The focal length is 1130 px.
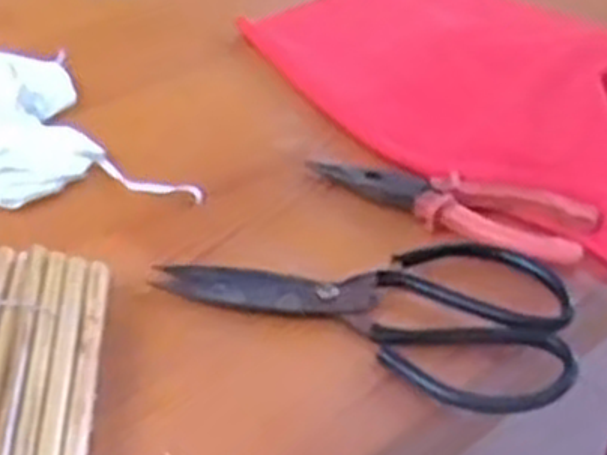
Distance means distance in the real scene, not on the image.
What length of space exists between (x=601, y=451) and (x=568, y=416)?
0.041 m

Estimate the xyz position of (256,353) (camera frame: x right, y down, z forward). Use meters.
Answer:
(-0.022, 0.059, 0.528)

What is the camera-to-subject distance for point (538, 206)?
0.610 m

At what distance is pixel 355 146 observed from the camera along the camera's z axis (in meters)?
0.656

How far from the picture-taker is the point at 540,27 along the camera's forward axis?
0.725 meters

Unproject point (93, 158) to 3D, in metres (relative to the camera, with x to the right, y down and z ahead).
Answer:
(-0.114, -0.038, 0.613)

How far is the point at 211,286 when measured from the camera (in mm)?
552

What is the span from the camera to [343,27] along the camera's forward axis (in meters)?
0.753

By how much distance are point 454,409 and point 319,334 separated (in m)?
0.072

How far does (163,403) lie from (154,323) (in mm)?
50

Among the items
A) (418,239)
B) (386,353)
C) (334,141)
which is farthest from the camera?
(334,141)

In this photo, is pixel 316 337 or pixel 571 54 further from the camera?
pixel 571 54

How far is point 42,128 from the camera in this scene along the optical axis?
2.012 feet

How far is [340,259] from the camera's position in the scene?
0.577m

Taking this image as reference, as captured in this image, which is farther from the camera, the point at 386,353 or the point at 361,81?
the point at 361,81

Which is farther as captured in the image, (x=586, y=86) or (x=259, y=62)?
(x=259, y=62)

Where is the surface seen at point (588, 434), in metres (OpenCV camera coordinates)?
(0.256, 0.188, 1.041)

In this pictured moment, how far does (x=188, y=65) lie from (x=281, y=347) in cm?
24.0

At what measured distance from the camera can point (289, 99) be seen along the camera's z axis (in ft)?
2.265

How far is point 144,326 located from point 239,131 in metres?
0.171

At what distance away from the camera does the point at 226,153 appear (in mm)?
641

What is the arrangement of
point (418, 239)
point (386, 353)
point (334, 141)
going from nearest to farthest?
1. point (386, 353)
2. point (418, 239)
3. point (334, 141)

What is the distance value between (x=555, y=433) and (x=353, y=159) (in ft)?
1.619
